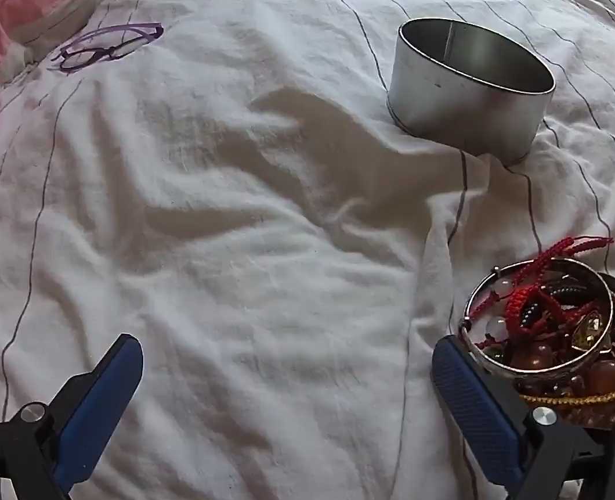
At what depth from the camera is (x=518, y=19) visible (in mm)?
263

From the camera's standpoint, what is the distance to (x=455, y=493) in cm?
8.3

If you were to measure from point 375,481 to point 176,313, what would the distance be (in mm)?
98

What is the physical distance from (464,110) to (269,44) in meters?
0.129

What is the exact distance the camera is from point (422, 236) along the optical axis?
0.145m

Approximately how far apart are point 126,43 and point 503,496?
436mm

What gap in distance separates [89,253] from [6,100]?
0.851ft

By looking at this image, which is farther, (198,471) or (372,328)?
(372,328)

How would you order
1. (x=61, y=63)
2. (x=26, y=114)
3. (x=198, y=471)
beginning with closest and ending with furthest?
(x=198, y=471) < (x=26, y=114) < (x=61, y=63)

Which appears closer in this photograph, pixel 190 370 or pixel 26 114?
pixel 190 370

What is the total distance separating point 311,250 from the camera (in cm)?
14.9

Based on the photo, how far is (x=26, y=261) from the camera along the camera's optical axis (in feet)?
0.500

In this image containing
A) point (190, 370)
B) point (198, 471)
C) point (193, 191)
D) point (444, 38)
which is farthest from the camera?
point (444, 38)

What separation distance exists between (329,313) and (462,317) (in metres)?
0.053

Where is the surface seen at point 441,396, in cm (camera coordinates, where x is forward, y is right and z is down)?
(10.5, 4.4, 4.8)

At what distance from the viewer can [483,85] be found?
0.452 feet

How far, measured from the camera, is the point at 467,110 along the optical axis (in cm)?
15.2

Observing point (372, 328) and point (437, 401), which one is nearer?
point (437, 401)

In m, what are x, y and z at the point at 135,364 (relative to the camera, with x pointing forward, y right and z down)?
(0.100, -0.054, 0.037)

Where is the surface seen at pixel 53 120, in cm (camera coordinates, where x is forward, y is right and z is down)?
(19.2, -17.7, -9.0)

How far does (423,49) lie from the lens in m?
0.190

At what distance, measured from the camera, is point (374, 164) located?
15.4 centimetres

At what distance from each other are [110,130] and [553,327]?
0.818 feet
